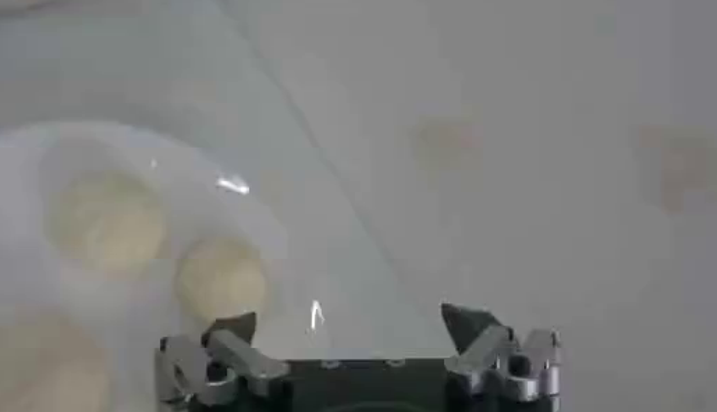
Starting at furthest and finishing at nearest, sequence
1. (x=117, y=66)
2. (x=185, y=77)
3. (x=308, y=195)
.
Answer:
(x=308, y=195) > (x=185, y=77) > (x=117, y=66)

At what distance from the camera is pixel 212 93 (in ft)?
1.647

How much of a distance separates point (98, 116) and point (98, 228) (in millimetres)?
116

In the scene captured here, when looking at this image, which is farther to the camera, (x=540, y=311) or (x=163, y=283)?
(x=540, y=311)

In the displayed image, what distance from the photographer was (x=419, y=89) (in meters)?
0.514

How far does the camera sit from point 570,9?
0.427 m

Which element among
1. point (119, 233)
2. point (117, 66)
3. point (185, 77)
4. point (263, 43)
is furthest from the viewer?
point (263, 43)

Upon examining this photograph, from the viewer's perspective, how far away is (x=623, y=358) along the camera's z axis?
0.489 metres

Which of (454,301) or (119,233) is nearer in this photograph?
(119,233)

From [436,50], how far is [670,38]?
0.206 m

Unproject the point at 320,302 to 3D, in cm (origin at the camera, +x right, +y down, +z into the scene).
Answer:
(-3.9, 9.8, 46.0)

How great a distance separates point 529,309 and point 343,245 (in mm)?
223

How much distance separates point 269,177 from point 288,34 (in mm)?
203

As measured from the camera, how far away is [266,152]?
52.0cm

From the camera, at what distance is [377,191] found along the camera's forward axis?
574mm

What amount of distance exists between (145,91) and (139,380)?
0.277 meters

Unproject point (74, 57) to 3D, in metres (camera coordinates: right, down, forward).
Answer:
(-0.256, -0.134, 0.391)

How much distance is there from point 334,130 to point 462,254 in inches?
8.66

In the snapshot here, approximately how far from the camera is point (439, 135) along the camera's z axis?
0.518 meters

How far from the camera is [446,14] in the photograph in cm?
48.1

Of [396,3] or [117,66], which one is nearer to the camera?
[117,66]

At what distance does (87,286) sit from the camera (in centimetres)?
29.8

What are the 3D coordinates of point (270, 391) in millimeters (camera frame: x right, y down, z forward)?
(-24, 50, 121)
